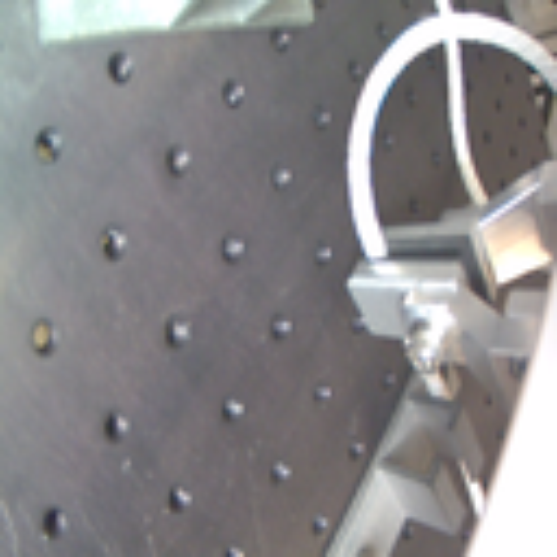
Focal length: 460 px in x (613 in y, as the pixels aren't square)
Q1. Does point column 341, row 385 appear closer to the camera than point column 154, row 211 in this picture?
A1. No.

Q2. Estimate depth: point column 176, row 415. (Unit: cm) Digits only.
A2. 11.6

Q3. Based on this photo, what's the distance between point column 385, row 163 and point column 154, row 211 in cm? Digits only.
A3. 9.2

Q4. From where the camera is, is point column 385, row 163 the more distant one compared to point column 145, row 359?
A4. Yes.

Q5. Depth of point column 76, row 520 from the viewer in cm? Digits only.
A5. 9.9

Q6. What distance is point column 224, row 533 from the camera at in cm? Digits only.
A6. 12.4

